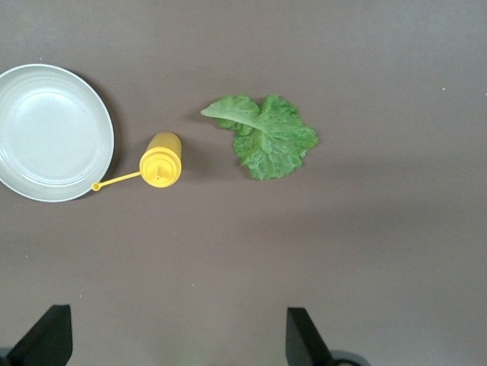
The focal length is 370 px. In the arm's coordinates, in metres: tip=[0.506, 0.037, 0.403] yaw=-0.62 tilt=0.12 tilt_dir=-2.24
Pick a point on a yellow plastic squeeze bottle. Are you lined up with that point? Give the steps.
Yellow plastic squeeze bottle: pixel (160, 161)
Where the gripper would land: (198, 158)
Offset right in the image: about -0.039 m
Offset up in the image: about 0.024 m
Image right, in the arm's axes = (cos(yaw), sin(yaw)) = (cos(-0.62), sin(-0.62)) = (0.814, -0.581)
Image up, in the arm's axes = (-sin(yaw), cos(yaw)) = (0.581, 0.814)
Move = offset right * image right + offset up * image up = -0.039 * (0.814, -0.581) + 0.024 * (0.581, 0.814) = (-0.018, 0.042) m
New position = tip + move = (0.506, 0.037) + (-0.018, 0.042) = (0.488, 0.079) m
Length of the move = sqrt((-0.018)^2 + 0.042^2) = 0.046 m
Lined up (within 0.02 m)? 0.046 >= 0.02, so no
